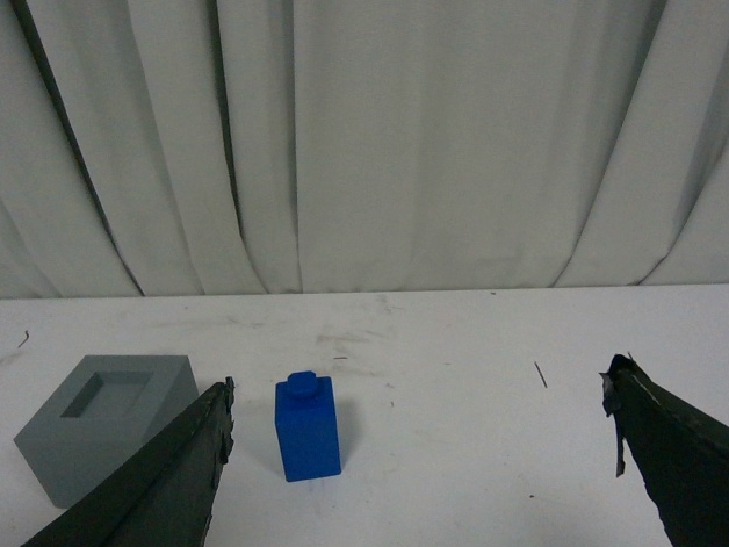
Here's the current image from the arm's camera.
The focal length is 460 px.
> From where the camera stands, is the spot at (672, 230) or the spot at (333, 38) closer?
the spot at (333, 38)
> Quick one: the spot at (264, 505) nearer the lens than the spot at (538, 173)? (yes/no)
yes
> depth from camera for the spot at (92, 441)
31cm
